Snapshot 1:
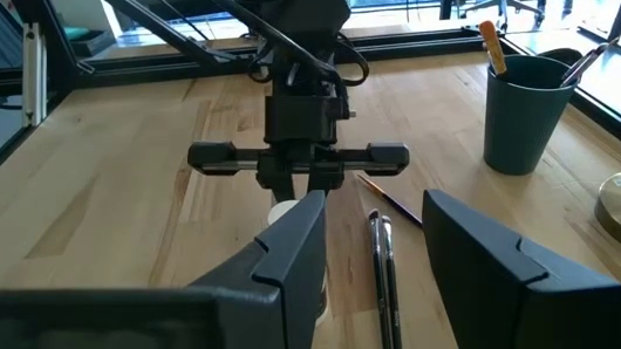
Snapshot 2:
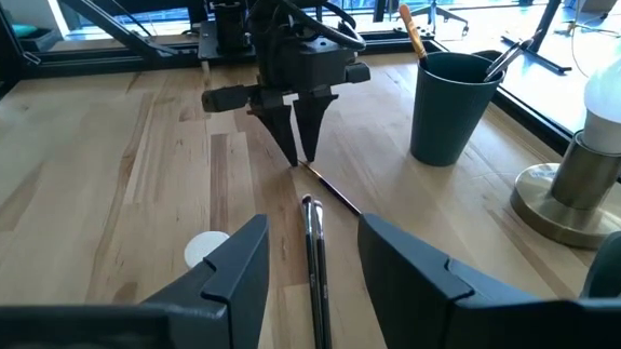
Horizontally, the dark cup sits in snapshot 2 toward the right.
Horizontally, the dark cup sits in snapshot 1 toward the right.
